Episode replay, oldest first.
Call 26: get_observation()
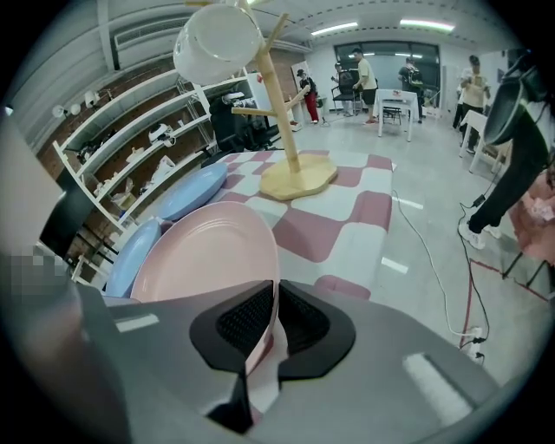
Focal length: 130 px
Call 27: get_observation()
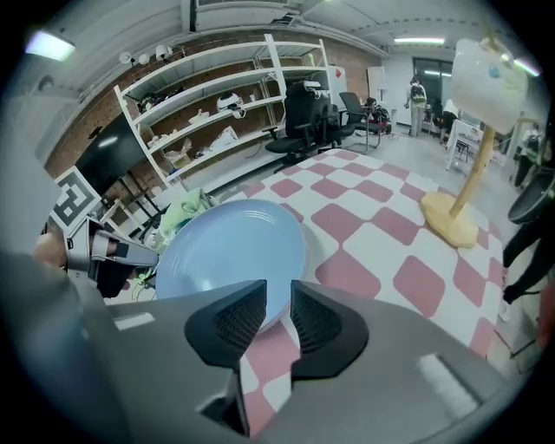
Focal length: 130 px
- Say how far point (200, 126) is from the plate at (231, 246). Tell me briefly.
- They're about 231.0 centimetres apart.
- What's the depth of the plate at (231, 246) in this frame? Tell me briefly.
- About 23.2 centimetres.
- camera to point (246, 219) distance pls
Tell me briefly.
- Approximately 26.7 centimetres.
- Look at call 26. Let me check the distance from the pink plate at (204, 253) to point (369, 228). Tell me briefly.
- roughly 20.7 centimetres
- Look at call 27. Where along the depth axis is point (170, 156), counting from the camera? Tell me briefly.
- Somewhere near 122.3 centimetres.
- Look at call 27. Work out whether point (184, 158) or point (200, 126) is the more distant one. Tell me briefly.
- Looks like point (200, 126).
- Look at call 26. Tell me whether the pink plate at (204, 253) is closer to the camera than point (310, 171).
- yes
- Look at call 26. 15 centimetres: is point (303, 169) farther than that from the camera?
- yes
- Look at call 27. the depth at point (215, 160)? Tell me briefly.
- Maybe 205.8 centimetres.
